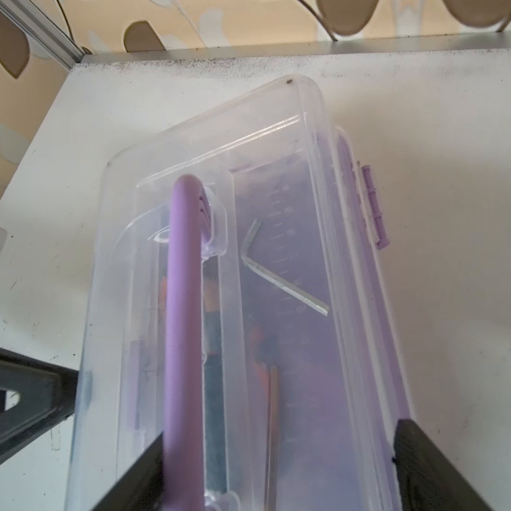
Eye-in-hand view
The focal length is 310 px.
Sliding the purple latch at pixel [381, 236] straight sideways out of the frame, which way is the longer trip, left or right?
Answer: Left
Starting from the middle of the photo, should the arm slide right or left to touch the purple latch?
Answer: Right
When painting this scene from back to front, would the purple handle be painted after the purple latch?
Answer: Yes
